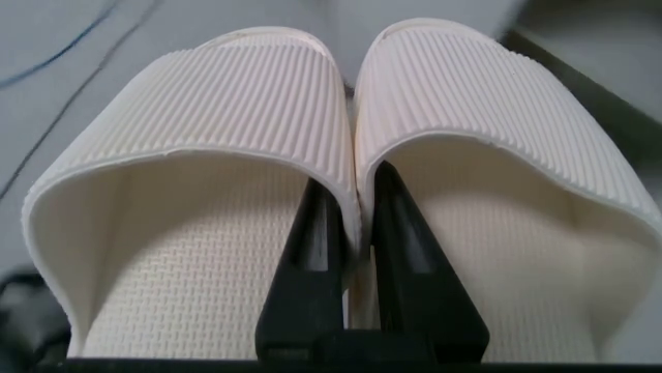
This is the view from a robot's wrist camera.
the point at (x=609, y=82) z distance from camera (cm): 38.6
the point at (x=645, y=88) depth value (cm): 38.1
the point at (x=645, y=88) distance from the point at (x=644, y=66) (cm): 3.5
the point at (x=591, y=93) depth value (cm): 39.9
